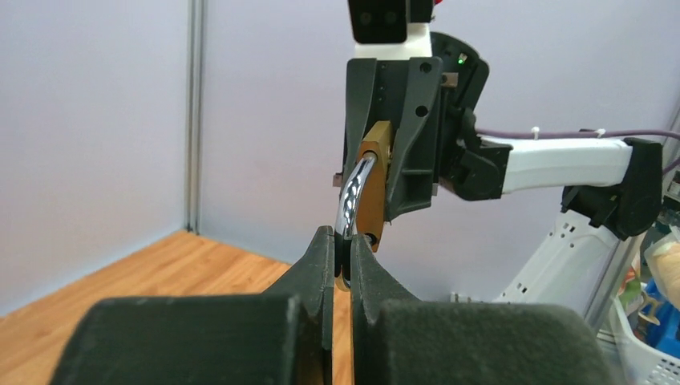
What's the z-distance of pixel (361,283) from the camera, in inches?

3.5 inches

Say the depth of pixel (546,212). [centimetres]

73.8 centimetres

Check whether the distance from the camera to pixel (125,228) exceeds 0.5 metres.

yes

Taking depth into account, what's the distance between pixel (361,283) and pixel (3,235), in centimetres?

71.8 centimetres

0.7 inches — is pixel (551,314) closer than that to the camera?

no

